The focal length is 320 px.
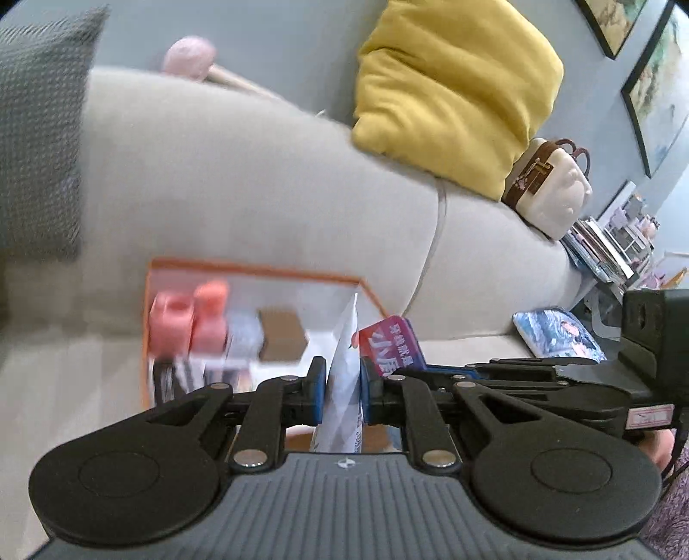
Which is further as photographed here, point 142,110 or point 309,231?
point 309,231

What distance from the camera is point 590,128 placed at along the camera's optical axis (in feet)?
2.270

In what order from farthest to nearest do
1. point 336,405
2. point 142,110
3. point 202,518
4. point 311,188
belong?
point 311,188 > point 142,110 > point 336,405 > point 202,518

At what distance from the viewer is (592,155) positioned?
783mm

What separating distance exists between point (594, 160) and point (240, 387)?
1.220 metres

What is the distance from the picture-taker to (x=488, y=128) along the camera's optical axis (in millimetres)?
466

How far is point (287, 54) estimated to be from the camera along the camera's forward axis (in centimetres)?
40.1

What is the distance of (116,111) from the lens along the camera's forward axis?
0.231 meters

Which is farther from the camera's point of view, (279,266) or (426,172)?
(426,172)

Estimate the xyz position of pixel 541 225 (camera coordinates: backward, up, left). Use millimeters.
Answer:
(-731, 169, -512)

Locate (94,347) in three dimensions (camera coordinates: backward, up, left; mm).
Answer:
(-288, -71, 303)

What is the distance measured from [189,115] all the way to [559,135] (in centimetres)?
88.9

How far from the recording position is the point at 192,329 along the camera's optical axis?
342 mm

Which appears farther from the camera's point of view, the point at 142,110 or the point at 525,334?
the point at 525,334

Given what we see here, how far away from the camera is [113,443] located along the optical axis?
53 millimetres

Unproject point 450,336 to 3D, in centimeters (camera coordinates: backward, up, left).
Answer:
(-68.6, -10.7, -22.5)

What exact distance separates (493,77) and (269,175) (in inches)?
15.58

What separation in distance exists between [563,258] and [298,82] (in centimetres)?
88.7

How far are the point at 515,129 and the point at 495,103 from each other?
0.085 metres

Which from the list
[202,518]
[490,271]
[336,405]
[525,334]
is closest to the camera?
[202,518]

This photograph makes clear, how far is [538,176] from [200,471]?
83.1 centimetres

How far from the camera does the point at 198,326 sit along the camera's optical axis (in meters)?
0.341

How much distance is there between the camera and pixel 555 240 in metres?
0.809
